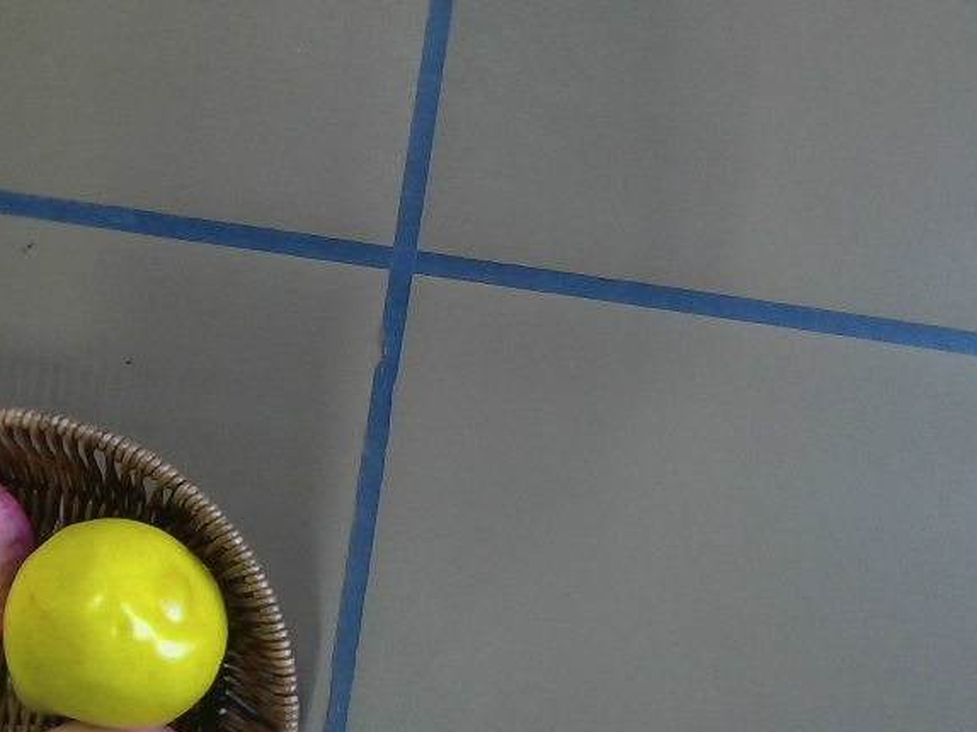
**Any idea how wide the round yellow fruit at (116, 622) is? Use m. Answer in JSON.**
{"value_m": 0.07}

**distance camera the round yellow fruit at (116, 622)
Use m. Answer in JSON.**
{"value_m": 0.26}

